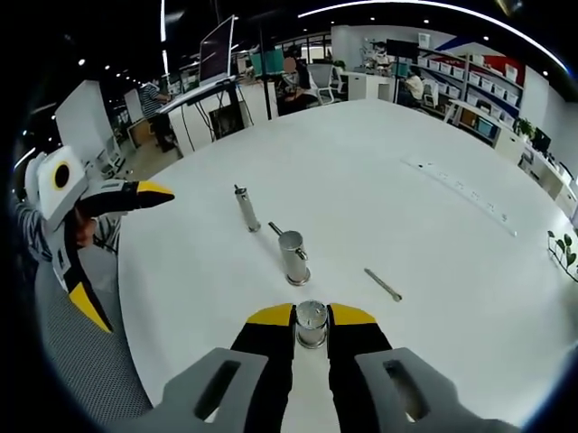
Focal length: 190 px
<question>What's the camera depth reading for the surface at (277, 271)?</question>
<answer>8.1 in</answer>
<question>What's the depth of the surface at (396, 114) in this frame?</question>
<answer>24.3 in</answer>
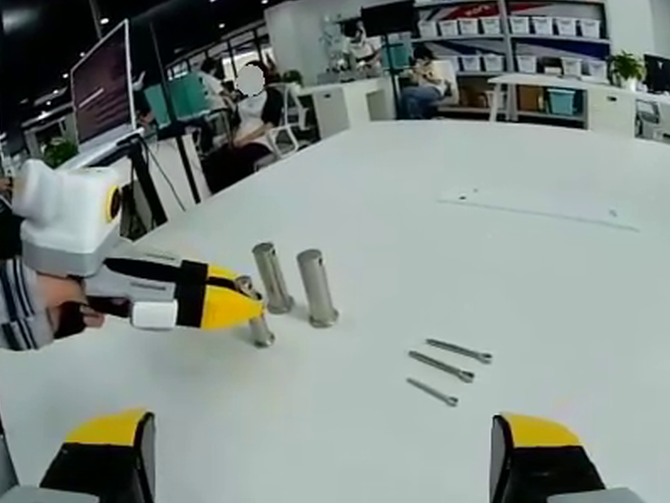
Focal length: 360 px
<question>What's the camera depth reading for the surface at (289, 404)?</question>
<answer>9.1 in</answer>
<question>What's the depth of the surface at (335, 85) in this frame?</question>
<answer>137.4 in</answer>
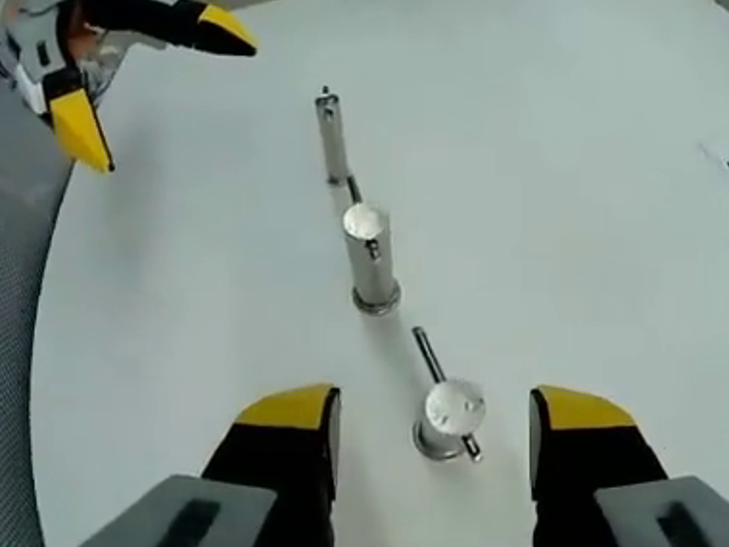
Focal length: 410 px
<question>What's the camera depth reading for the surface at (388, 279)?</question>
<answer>7.7 in</answer>
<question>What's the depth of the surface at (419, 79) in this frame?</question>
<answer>13.0 in</answer>
